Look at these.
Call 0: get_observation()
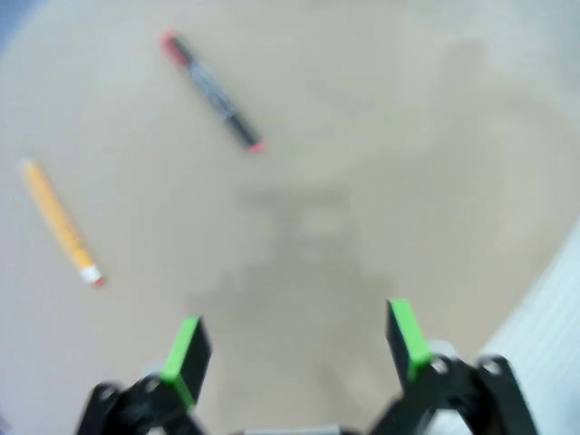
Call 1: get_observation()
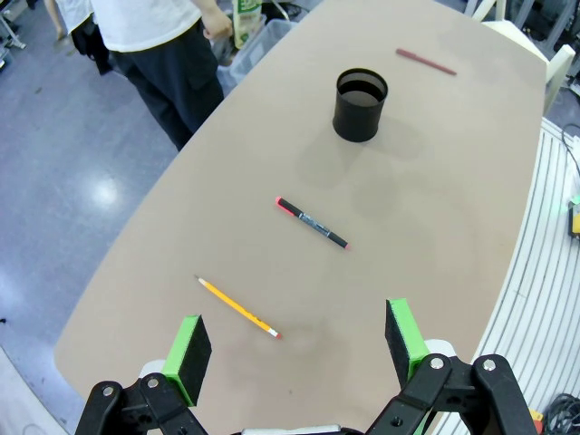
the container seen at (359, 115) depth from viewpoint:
0.489 meters
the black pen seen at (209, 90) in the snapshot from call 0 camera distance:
0.237 meters
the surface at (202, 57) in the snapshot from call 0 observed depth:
0.246 meters
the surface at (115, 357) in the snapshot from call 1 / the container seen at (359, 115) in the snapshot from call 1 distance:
0.557 meters
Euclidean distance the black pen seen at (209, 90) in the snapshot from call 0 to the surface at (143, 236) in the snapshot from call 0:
0.127 meters
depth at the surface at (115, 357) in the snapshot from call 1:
0.458 meters
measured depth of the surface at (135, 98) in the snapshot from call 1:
1.871 meters
